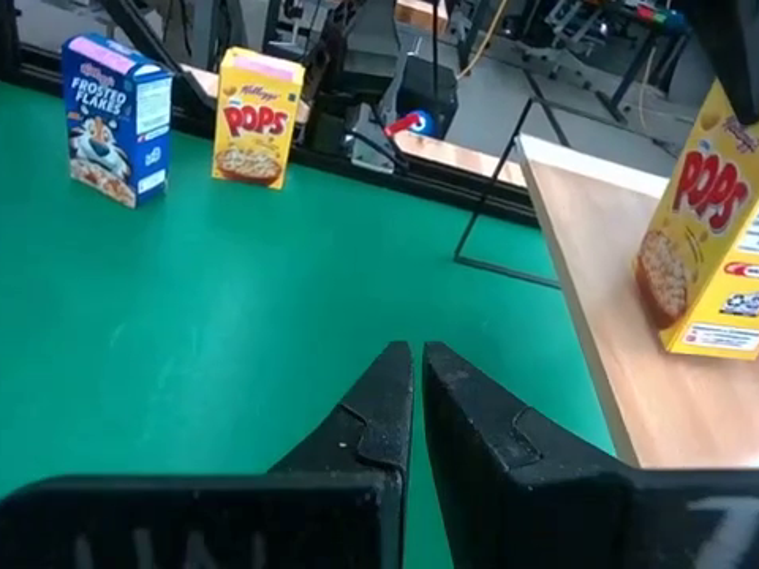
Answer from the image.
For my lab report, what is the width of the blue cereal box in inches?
About 3.3 inches.
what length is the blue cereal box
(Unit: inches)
Roughly 5.1 inches at its longest.
